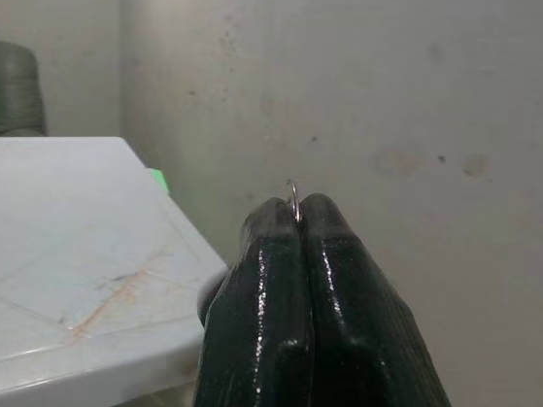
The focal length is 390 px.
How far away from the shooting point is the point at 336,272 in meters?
0.068

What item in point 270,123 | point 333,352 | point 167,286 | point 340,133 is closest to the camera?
point 333,352

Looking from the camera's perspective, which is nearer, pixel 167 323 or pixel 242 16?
pixel 167 323

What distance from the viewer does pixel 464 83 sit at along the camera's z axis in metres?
0.429

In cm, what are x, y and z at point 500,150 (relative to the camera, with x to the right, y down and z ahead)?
(22.9, -5.4, 40.3)

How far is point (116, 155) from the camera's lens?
80.1cm

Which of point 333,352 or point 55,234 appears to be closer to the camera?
point 333,352

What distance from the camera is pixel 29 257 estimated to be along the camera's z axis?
0.416 m

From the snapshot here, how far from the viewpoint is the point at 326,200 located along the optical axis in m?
0.097

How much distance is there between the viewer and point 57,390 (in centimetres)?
28.8

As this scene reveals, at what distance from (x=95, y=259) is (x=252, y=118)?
1.547ft

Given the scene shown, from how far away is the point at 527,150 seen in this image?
1.257 feet

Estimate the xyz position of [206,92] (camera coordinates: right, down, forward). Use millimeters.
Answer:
(-162, -274, 972)

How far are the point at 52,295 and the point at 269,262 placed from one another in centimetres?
36.5

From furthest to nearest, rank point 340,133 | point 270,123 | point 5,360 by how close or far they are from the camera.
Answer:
point 270,123 → point 340,133 → point 5,360

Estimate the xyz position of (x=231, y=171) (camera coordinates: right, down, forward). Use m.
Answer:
(-0.090, -0.071, 0.884)

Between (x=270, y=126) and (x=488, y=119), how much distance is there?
420mm

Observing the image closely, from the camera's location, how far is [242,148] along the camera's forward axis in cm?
84.4

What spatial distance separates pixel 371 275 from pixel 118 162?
0.779m

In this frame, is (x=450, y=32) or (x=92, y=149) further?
(x=92, y=149)

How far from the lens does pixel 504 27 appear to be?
393 millimetres

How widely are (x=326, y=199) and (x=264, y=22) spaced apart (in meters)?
0.749

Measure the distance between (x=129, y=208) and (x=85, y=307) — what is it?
22.5cm
